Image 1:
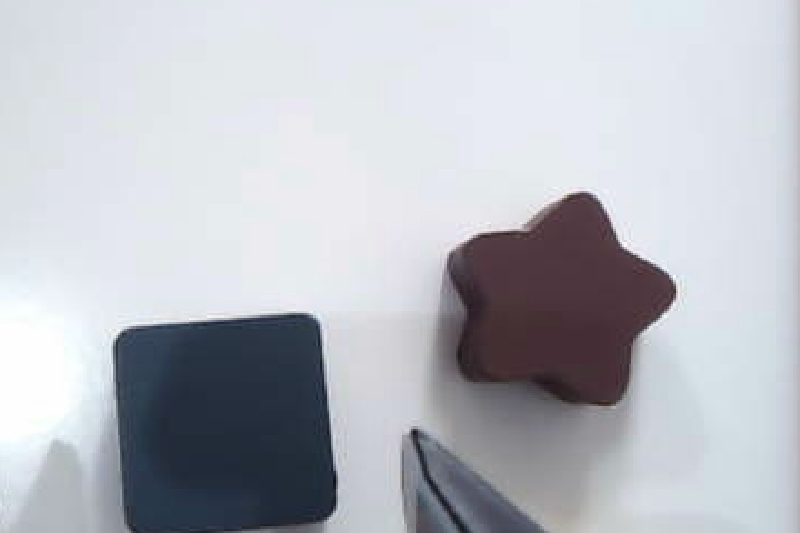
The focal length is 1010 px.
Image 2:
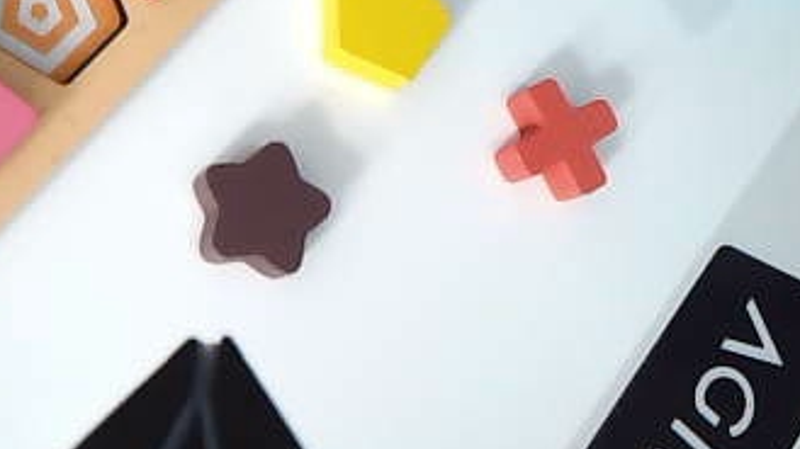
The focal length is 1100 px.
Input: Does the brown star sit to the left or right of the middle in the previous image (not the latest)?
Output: right
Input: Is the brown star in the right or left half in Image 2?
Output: left
